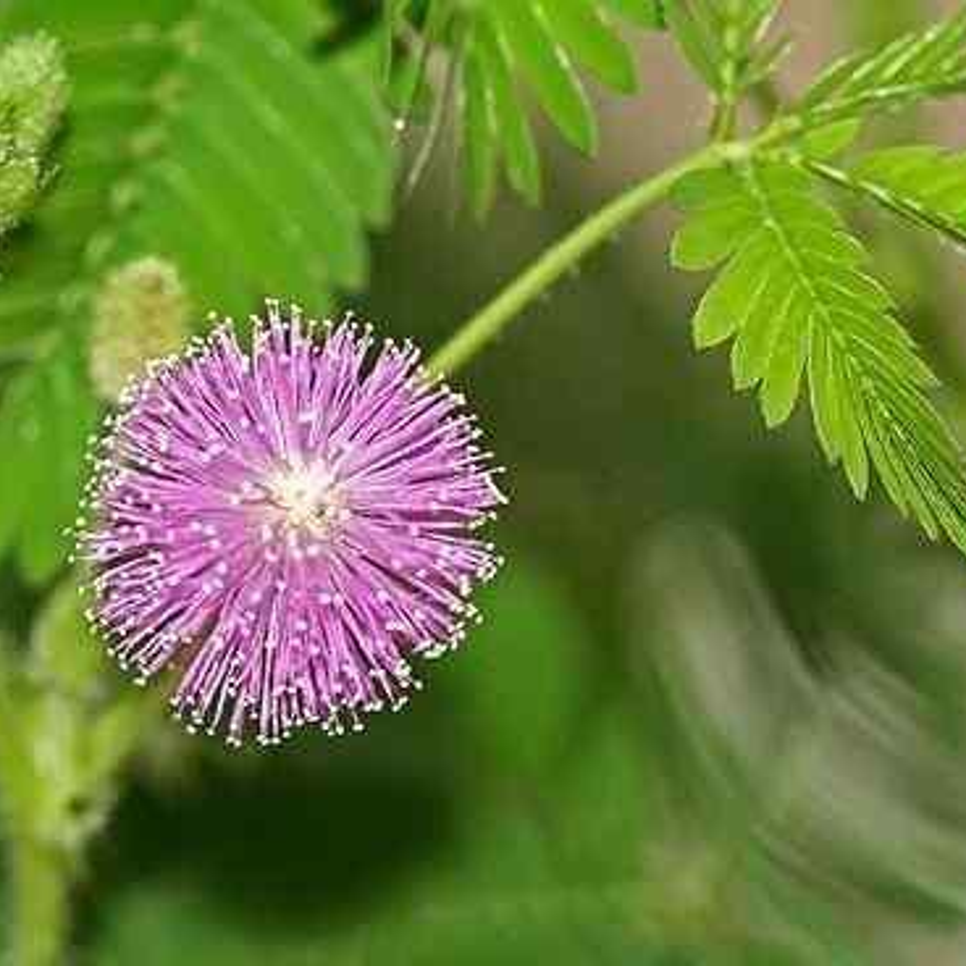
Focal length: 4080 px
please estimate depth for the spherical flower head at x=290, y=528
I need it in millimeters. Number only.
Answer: 183
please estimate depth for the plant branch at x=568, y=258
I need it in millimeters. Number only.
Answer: 193
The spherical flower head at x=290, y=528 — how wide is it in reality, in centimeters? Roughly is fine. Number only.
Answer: 2
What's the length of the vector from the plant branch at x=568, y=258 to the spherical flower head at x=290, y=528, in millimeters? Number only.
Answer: 21
